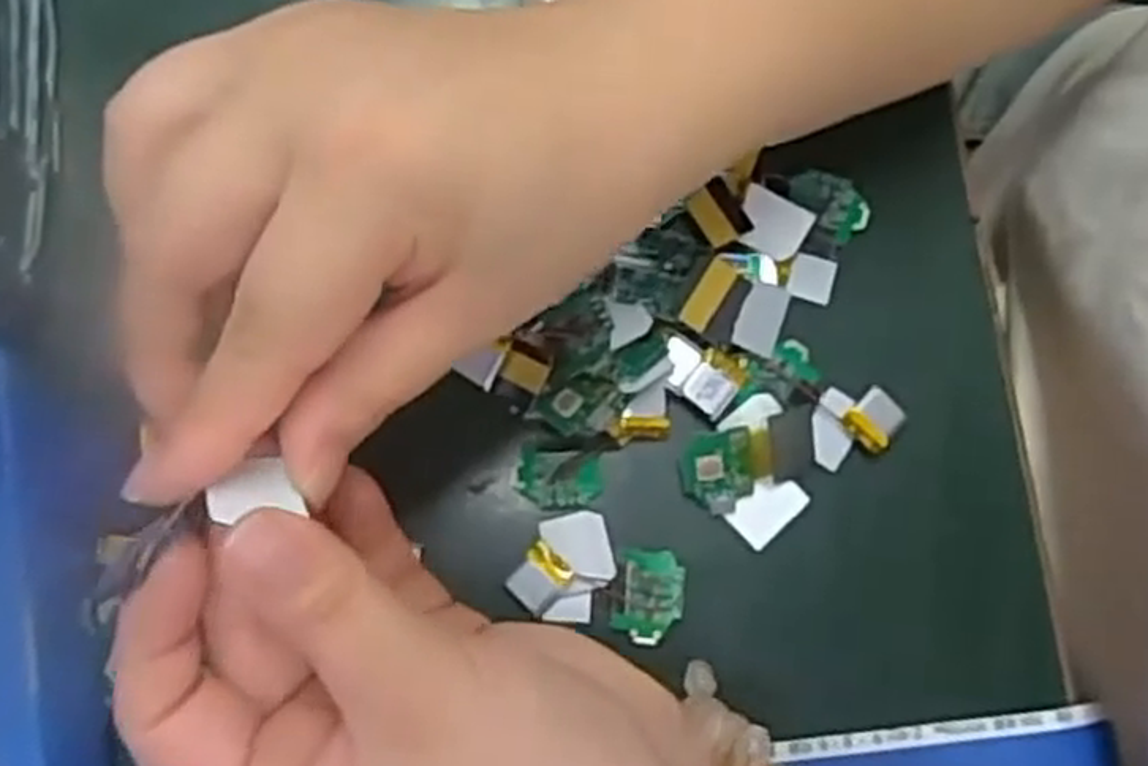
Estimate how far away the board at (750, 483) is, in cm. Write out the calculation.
Endpoints: (688, 496), (781, 407)
Physical size ≈ 3.6 cm
Size in the image = √((781 - 688)² + (496 - 407)²) = 129 px
Focal length ≈ 1160 px
Depth = focal length × physical size / size in the image = 1160 × 3.6 / 129 = 32.4 cm
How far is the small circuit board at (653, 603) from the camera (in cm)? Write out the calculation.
Endpoints: (648, 549), (648, 646)
Physical size ≈ 2.7 cm
Size in the image = 646 - 549 = 97 px
Depth = focal length × physical size / size in the image = 1160 × 2.7 / 97 = 32.3 cm
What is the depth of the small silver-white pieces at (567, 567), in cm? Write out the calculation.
Endpoints: (598, 513), (535, 618)
Physical size ≈ 3.4 cm
Size in the image = √((598 - 535)² + (618 - 513)²) = 122 px
Depth = focal length × physical size / size in the image = 1160 × 3.4 / 122 = 32.3 cm
